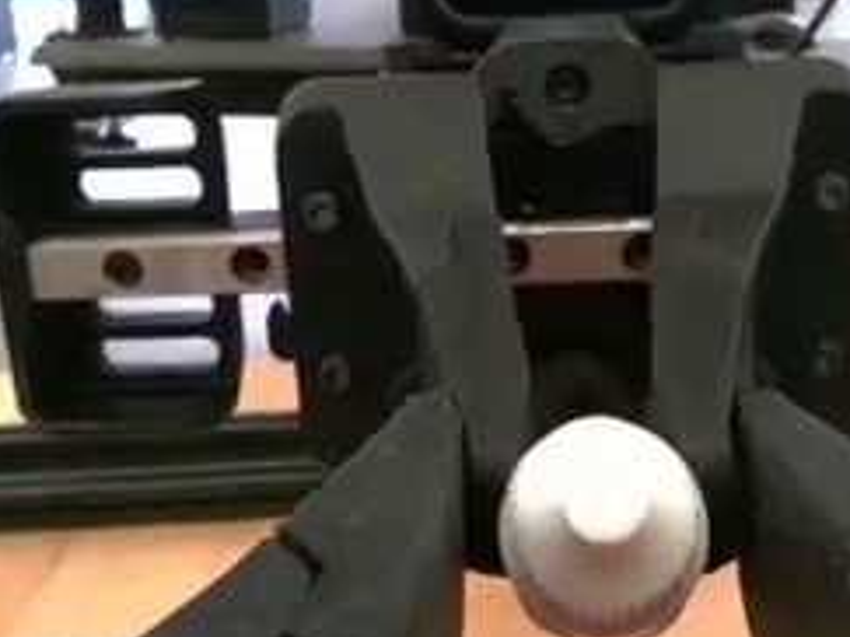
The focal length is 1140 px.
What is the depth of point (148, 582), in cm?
48.7
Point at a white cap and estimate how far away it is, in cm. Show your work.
Location: (603, 519)
Edges: (501, 532), (704, 532)
Size in pixels = 704 - 501 = 203 px
Physical size: about 1.7 cm
Distance = focal length * physical size / size in pixels = 1140 * 1.7 / 203 = 9.5 cm
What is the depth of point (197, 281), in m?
0.179
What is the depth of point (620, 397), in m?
0.159
